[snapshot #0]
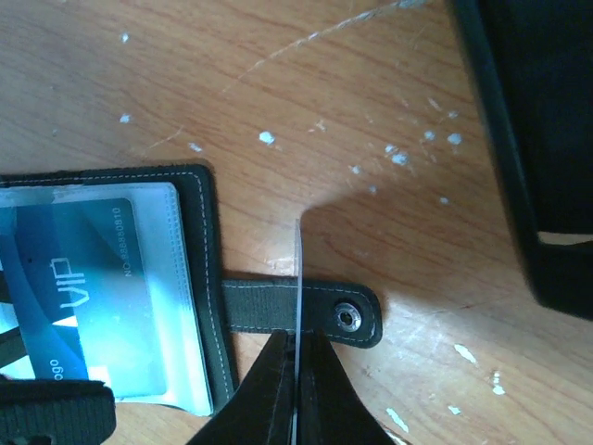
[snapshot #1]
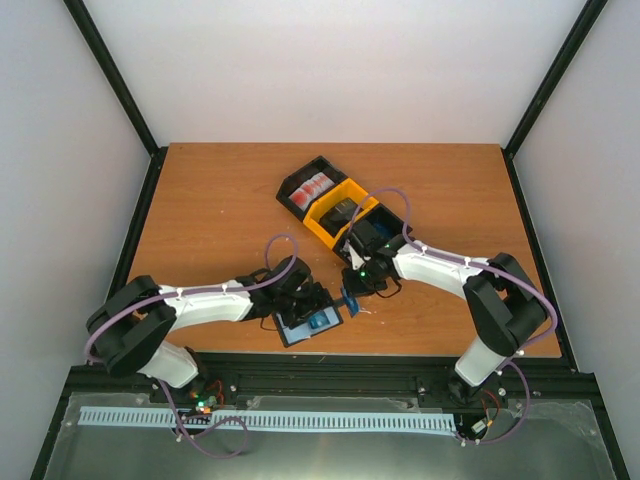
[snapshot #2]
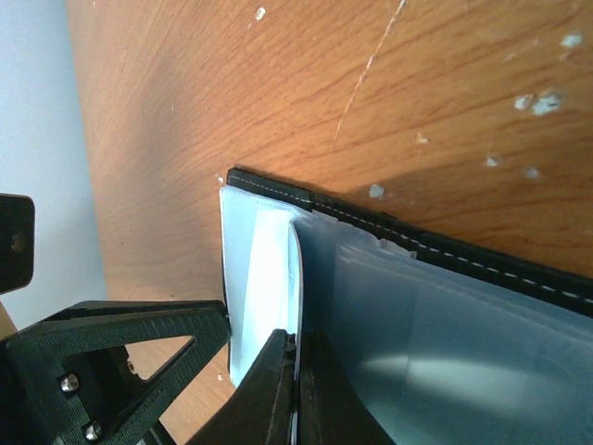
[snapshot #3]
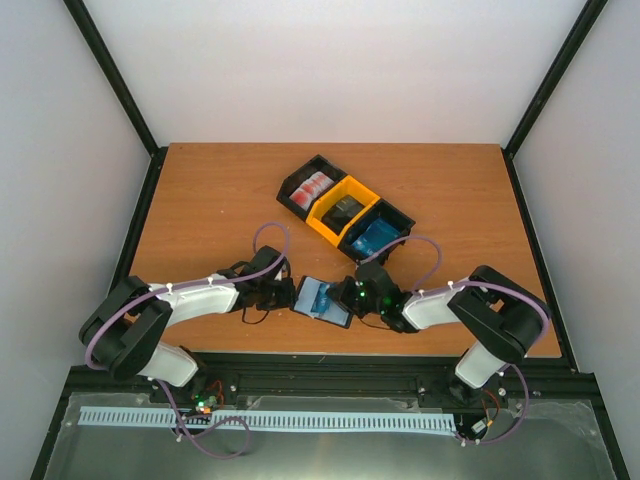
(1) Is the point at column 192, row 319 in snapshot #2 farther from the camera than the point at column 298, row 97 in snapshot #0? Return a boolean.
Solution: True
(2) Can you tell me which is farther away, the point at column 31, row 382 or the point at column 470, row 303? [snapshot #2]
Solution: The point at column 31, row 382.
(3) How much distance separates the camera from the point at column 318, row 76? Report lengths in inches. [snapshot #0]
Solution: 4.2 inches.
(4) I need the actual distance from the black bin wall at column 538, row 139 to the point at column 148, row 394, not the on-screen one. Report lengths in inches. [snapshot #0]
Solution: 6.4 inches.
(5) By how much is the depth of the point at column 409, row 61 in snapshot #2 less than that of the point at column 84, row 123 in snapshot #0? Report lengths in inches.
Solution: 2.3 inches.
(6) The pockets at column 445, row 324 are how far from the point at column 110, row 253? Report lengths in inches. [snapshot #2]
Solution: 19.2 inches.
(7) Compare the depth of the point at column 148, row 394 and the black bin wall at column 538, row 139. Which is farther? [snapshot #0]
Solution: The point at column 148, row 394.
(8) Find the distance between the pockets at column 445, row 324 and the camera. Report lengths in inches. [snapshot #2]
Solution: 3.2 inches.
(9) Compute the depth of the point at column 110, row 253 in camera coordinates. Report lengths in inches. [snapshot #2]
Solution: 18.8 inches.
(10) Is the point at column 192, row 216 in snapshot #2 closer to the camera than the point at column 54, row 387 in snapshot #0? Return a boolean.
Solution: False
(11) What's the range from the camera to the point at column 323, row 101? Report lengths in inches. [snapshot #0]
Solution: 4.2 inches.
